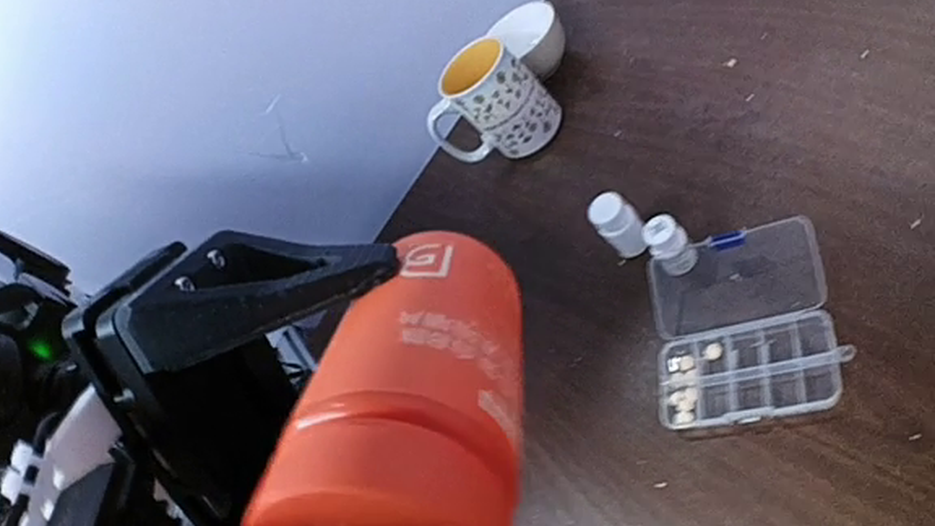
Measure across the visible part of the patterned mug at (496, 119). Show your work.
True size ~ 13.4 cm
Edge pixels: (446, 69), (531, 154)
Size in pixels = sqrt((531 - 446)**2 + (154 - 69)**2) = 120 px
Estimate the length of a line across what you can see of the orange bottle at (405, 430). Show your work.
True size ~ 4.6 cm
Edge pixels: (291, 417), (520, 444)
Size in pixels = sqrt((520 - 291)**2 + (444 - 417)**2) = 231 px
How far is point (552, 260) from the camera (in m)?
0.515
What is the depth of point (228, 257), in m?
0.176
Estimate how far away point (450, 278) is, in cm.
13.9
